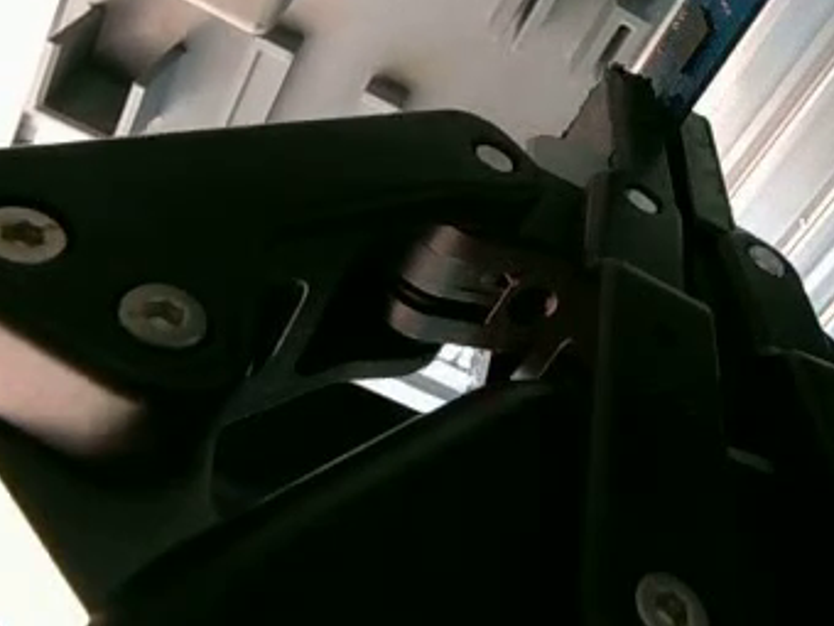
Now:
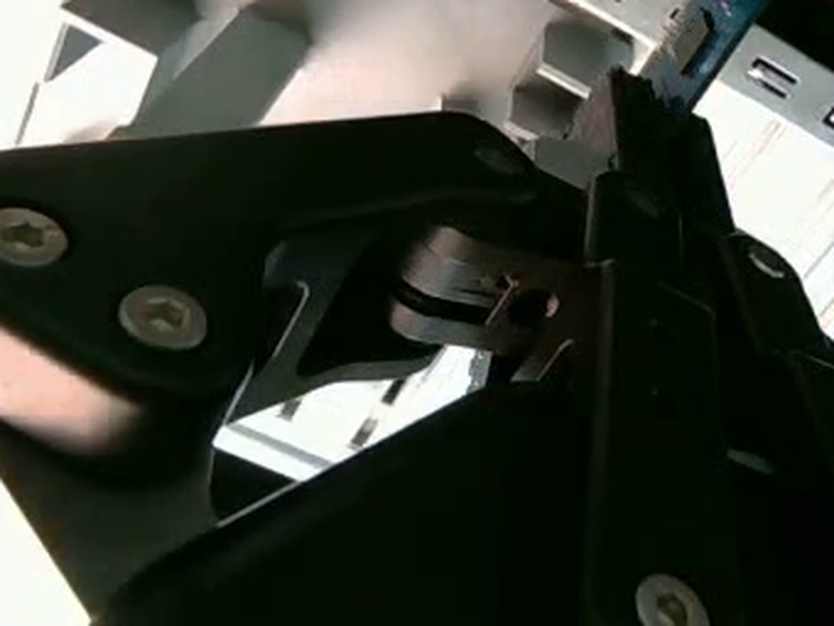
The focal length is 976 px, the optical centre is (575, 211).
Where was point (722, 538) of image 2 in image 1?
on the gripper
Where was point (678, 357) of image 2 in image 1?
on the gripper
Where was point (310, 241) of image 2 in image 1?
on the gripper
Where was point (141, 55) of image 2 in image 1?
out of view
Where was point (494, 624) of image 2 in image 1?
on the gripper
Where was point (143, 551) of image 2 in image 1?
on the gripper
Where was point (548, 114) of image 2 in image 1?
out of view
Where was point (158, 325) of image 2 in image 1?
on the gripper
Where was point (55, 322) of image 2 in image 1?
on the gripper
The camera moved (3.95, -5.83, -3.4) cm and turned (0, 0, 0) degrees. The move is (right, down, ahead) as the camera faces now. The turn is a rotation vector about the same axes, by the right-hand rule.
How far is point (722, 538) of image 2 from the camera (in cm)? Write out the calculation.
Same point in image 1: it moves with the camera, so can't triangulate
Estimated depth ≈ 7.5 cm
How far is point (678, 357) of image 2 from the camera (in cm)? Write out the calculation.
Same point in image 1: it moves with the camera, so can't triangulate
Estimated depth ≈ 9.3 cm
